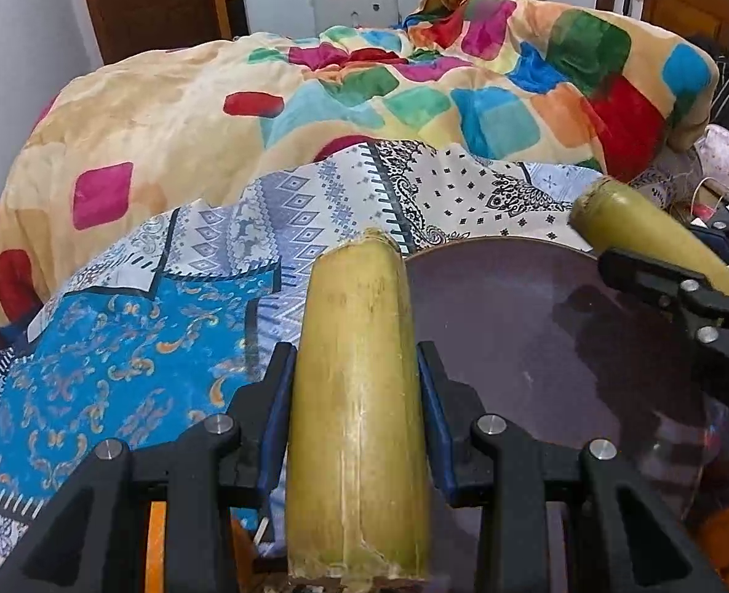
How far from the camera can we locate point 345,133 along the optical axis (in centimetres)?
34.1

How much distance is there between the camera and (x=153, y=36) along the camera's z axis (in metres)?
1.680

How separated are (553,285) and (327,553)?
18.0 centimetres

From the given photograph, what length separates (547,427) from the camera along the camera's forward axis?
0.151 meters

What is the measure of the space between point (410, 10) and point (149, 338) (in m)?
1.996

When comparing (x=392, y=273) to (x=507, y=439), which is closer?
(x=507, y=439)

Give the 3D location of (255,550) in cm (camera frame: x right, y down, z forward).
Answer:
(-4.5, 10.9, 13.0)

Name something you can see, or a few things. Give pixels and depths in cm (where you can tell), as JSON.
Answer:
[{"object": "round dark purple plate", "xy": [540, 327], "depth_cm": 18.3}, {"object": "wooden headboard", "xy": [725, 7]}, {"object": "bunched colourful blanket", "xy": [416, 106], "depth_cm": 43.5}]

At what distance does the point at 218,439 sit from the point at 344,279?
2.40 inches

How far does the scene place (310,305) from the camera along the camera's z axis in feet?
0.384

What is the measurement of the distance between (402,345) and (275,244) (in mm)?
254

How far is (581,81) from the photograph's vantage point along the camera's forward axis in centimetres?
47.6

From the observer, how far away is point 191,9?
1624mm

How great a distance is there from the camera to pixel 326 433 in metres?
0.086

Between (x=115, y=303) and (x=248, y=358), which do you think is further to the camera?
(x=115, y=303)

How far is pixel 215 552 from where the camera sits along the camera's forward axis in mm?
48

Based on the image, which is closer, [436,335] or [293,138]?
[436,335]

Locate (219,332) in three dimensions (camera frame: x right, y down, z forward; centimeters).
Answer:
(-8.1, 2.1, 20.0)
